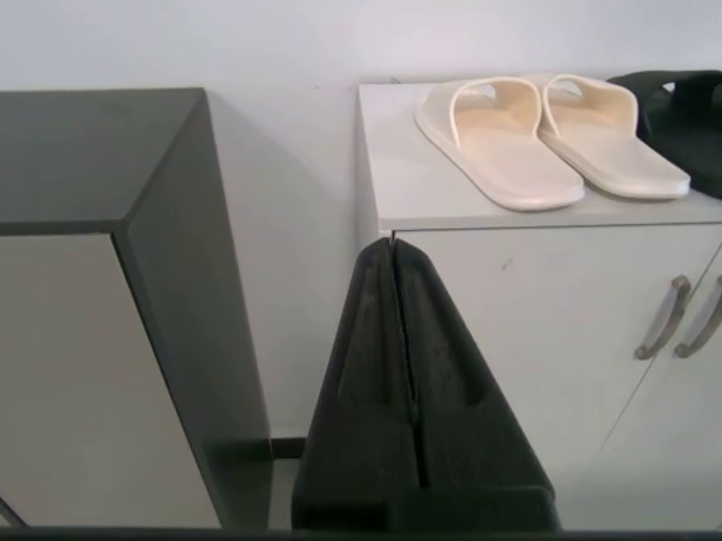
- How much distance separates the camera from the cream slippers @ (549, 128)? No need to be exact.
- 385 mm.
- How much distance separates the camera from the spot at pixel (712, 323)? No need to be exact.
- 382 mm.
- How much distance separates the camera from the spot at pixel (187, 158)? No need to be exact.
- 432 mm.
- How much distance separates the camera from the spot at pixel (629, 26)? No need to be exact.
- 494 mm.
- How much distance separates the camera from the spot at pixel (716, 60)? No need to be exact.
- 525 mm.
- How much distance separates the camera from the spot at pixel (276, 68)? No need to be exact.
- 493 mm.
